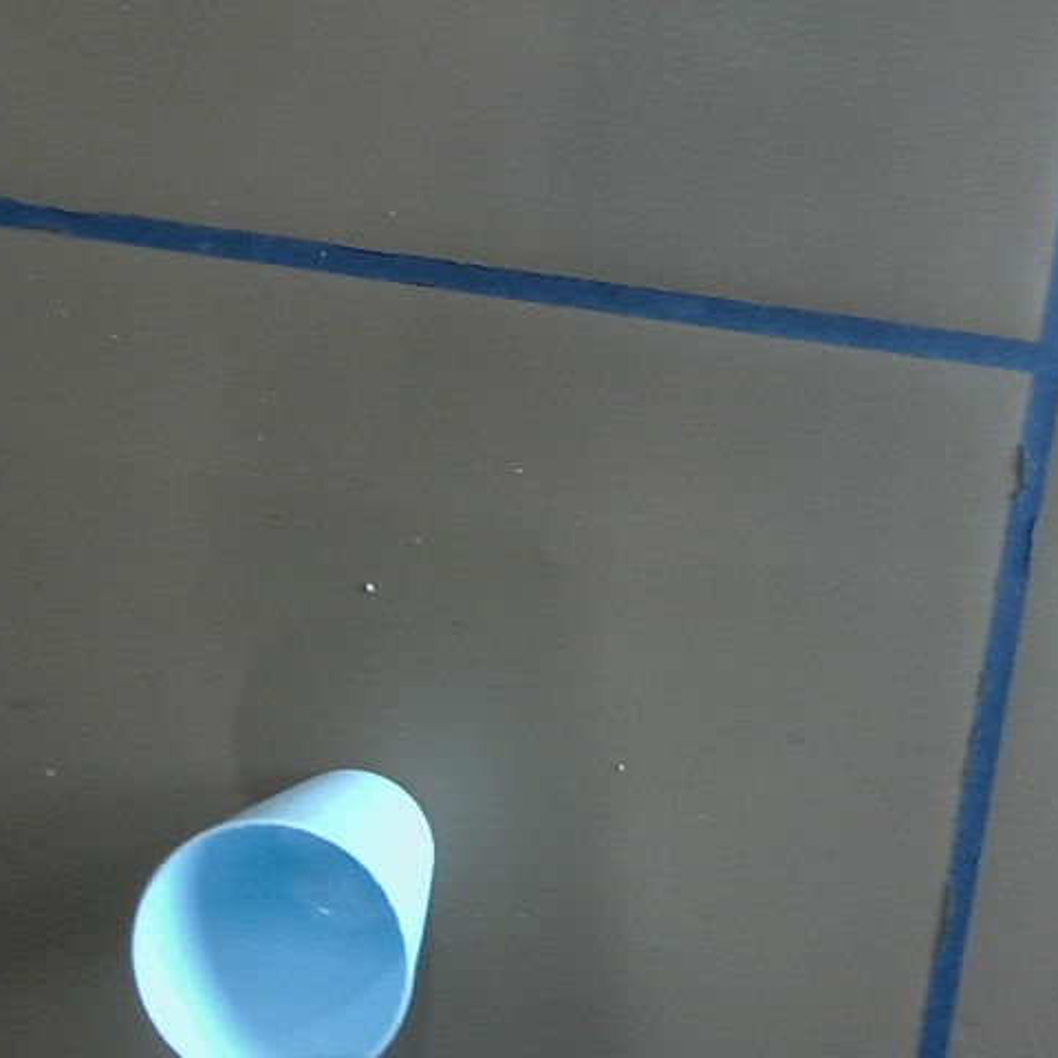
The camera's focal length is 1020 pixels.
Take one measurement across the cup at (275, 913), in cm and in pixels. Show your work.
True size ≈ 7.7 cm
Opposite edges: (137, 913), (424, 913)
Apparent size = 424 − 137 = 287 px
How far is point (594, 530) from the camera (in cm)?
34.8
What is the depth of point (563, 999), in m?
0.36
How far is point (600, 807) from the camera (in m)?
0.35
